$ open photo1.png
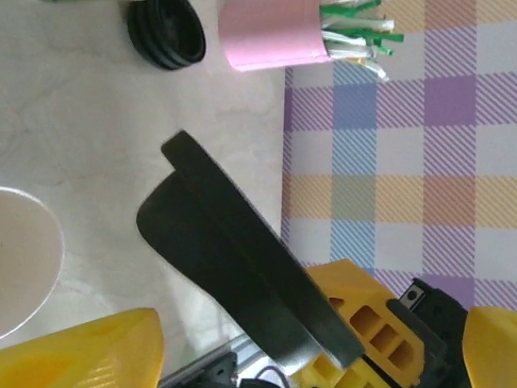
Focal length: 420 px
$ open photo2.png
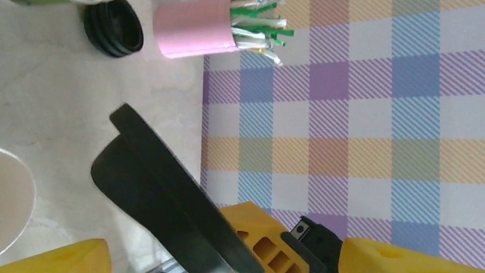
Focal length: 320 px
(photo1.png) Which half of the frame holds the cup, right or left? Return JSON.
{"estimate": "left"}

